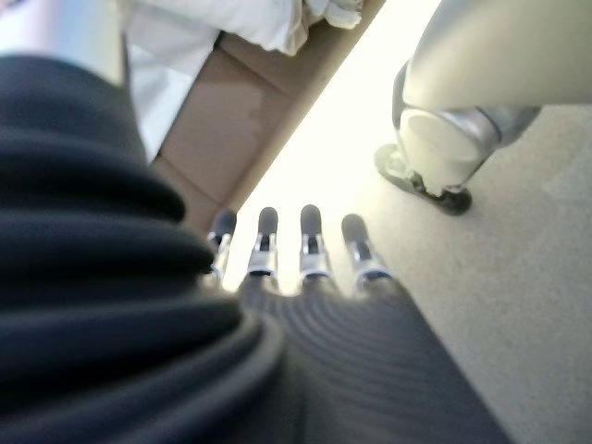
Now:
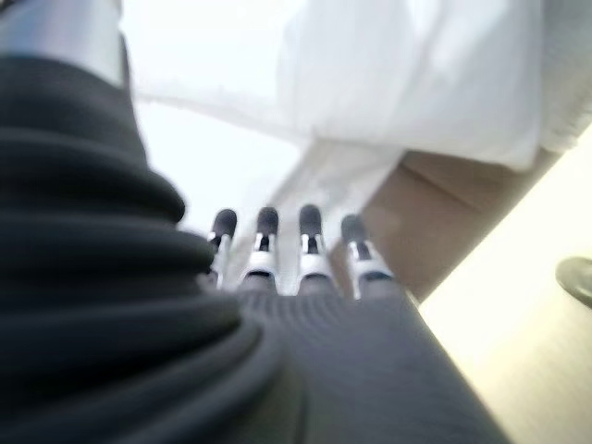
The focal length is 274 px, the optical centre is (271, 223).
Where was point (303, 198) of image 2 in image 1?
hidden
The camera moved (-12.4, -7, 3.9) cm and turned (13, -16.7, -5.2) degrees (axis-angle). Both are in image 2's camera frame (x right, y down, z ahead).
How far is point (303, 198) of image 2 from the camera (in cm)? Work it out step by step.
Same point in image 1: hidden, so can't triangulate
Depth by eye ≈ 46.5 cm
